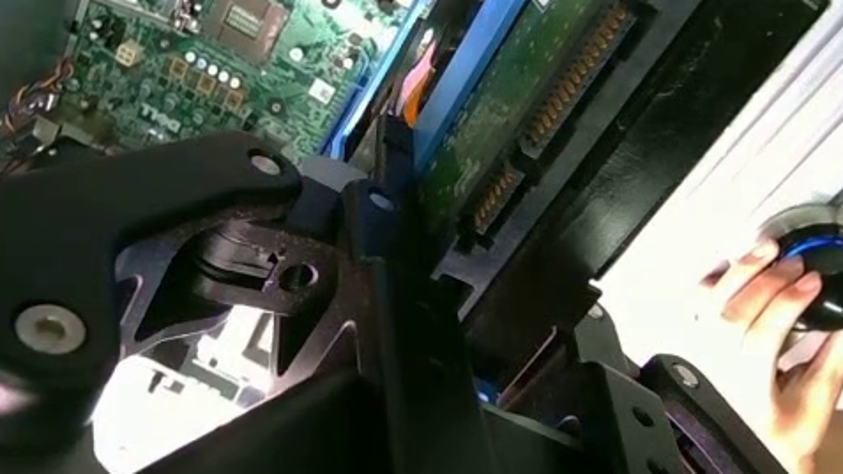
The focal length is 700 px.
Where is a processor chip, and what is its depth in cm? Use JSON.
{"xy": [246, 22], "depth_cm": 39.9}
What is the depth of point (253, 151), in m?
0.112
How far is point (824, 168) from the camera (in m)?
0.420
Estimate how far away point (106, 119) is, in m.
0.443
